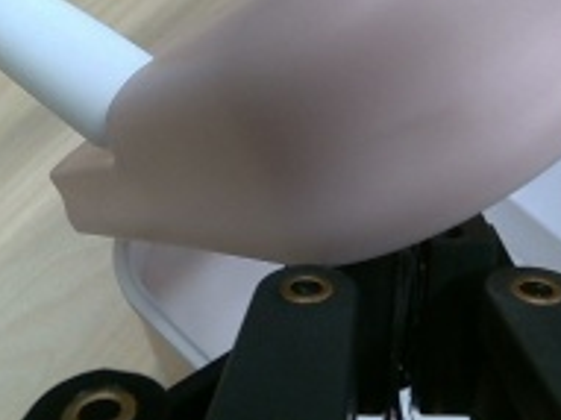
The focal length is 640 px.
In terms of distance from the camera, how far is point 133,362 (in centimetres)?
30.4

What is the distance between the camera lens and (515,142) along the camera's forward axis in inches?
2.87

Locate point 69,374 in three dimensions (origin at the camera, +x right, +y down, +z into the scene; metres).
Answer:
(-0.094, 0.073, 0.299)

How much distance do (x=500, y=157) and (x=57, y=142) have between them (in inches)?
12.17

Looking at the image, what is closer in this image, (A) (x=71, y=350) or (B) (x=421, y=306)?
(B) (x=421, y=306)

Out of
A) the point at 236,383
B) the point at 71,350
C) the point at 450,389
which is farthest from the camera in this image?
the point at 71,350

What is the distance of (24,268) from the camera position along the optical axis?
12.47 inches

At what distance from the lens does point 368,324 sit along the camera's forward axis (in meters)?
0.08

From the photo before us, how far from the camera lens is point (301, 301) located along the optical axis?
0.243ft

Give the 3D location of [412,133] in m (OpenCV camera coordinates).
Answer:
(0.015, -0.009, 0.072)

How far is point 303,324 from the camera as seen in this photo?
7.0 centimetres

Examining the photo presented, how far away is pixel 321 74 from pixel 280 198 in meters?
0.02

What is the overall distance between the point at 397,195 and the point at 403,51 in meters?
0.02

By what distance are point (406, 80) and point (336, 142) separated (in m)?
0.01

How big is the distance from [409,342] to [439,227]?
16mm

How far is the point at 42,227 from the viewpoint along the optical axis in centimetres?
32.6

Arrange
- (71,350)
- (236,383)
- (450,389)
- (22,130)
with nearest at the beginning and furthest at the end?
1. (236,383)
2. (450,389)
3. (71,350)
4. (22,130)

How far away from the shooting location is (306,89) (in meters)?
0.07

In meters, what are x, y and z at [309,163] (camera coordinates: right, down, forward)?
(0.004, -0.006, 0.076)

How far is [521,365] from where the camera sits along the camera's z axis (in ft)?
0.21

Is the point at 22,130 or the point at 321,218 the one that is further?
the point at 22,130

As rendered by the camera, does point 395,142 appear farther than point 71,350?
No

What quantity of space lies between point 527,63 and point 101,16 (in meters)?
0.36
